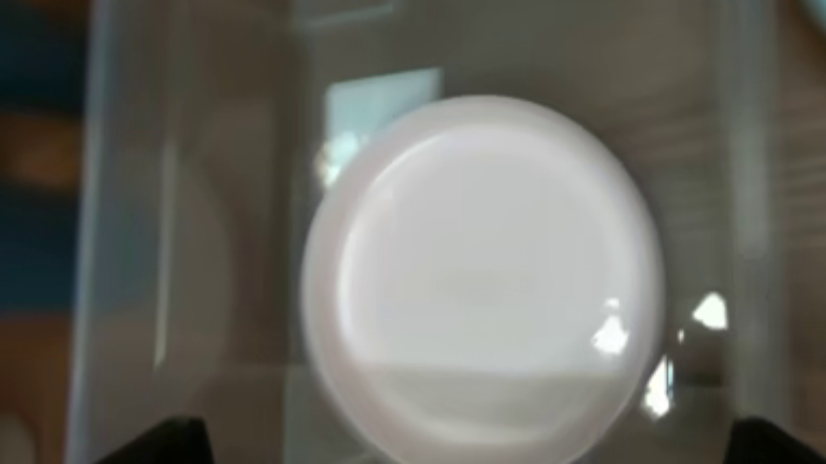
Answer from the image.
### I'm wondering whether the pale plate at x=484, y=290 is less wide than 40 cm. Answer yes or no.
Yes

